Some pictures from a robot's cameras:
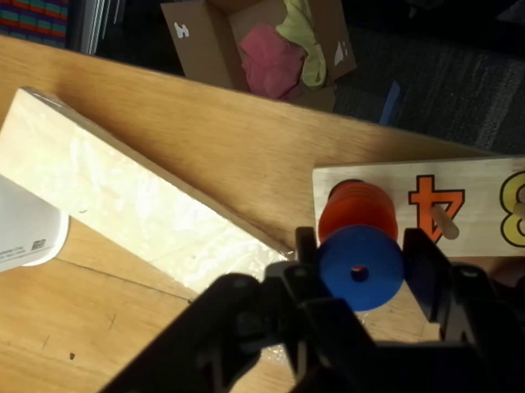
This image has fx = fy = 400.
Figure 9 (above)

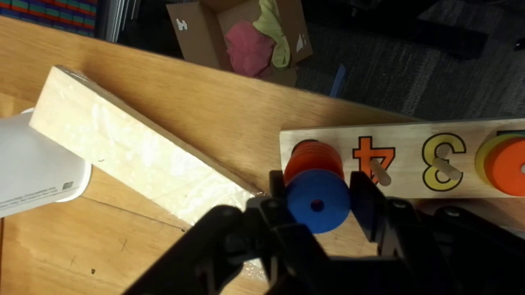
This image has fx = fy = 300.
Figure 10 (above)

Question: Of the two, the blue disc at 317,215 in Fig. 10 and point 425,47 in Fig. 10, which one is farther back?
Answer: Point 425,47 in Fig. 10

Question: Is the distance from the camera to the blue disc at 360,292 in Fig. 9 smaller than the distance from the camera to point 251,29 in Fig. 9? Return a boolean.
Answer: True

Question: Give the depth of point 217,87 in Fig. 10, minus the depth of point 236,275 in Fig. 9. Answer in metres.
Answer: 0.115 metres

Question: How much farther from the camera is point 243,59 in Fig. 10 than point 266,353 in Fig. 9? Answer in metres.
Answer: 0.755 metres

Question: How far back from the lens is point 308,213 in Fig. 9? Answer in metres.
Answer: ~0.240 metres

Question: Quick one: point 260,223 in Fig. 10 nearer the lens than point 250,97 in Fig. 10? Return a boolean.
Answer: True

